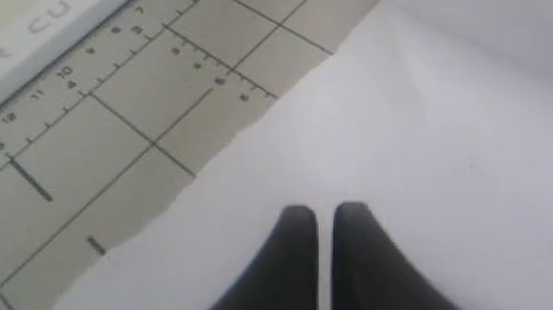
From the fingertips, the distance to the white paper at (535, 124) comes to 66 mm.
